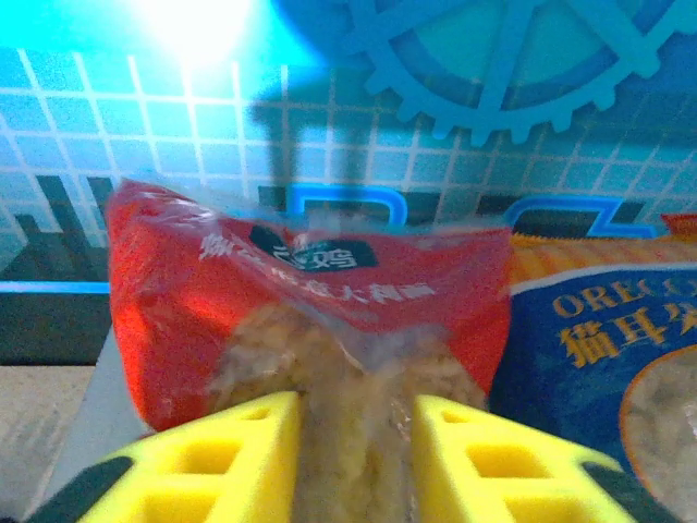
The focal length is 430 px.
**Question:** Lateral offset direction of the bag near column 596, row 373 relative to the TCP: left or right? Answer in a sentence.
**Answer:** In the photo, the bag near column 596, row 373 is found to the right of the gripper.

**Question:** Still short of the bag near column 596, row 373 after the jaws advance 90 mm straight ahead?
**Answer:** Nope

